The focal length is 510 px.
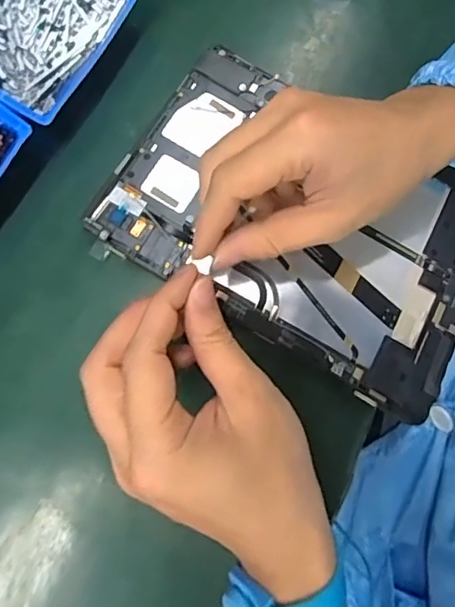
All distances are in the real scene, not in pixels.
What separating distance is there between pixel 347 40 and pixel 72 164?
0.734 feet

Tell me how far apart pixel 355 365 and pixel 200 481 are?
127 mm

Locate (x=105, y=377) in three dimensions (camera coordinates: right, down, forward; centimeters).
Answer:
(-5.2, 2.6, 26.7)

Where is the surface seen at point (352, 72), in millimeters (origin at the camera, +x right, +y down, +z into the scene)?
(95, -177, 354)

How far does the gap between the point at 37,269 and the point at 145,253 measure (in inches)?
2.93

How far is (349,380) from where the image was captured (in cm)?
33.1

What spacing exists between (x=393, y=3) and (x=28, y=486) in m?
0.418

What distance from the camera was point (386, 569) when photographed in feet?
1.585

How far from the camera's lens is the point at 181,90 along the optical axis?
333 millimetres

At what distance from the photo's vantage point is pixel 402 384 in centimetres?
33.2

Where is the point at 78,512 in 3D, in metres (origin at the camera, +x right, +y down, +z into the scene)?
(-0.078, 0.105, 0.361)

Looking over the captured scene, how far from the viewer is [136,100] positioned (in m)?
0.355

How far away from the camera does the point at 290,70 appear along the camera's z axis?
1.155 feet

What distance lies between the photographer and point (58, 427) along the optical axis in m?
0.362

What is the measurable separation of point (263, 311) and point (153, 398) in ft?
0.347

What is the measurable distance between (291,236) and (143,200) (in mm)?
119

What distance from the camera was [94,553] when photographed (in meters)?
0.360

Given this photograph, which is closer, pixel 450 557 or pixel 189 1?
pixel 450 557

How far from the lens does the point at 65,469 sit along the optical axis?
0.362 meters
